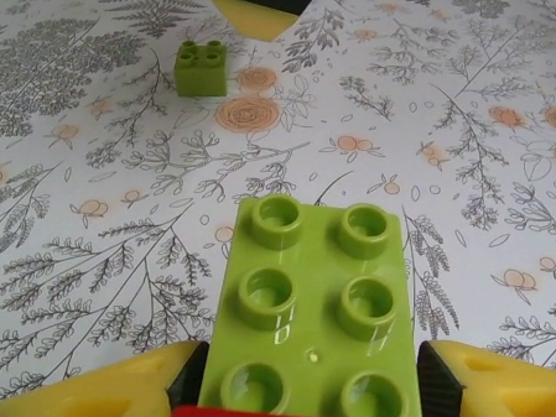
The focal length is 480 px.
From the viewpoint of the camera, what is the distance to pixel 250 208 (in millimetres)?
93

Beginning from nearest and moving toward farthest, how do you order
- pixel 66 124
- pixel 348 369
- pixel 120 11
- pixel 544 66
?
pixel 348 369 → pixel 66 124 → pixel 544 66 → pixel 120 11

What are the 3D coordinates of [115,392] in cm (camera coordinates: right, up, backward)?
(-2.4, -2.7, -7.3)

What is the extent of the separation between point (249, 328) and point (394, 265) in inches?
1.11

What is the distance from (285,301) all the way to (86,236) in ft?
0.571

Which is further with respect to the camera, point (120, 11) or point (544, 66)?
point (120, 11)

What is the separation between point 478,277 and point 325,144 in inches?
4.43

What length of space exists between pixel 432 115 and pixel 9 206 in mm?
241

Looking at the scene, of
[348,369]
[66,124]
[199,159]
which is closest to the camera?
[348,369]

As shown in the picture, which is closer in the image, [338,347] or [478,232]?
[338,347]

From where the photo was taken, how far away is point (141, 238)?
0.749 feet

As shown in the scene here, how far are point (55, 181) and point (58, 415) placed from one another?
20.9cm

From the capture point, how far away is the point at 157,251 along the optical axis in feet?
0.732

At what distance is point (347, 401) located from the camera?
0.216 ft

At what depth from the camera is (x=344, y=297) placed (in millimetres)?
77

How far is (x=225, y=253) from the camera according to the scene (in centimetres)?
22.2

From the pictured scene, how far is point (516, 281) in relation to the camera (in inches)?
8.22

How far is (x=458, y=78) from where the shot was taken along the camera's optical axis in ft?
1.068

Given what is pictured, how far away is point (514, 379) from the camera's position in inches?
2.82

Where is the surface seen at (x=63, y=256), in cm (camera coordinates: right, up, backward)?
(-9.5, -2.1, -22.1)

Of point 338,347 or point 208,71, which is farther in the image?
point 208,71

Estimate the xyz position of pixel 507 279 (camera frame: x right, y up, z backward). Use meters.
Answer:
(0.102, -0.032, -0.210)
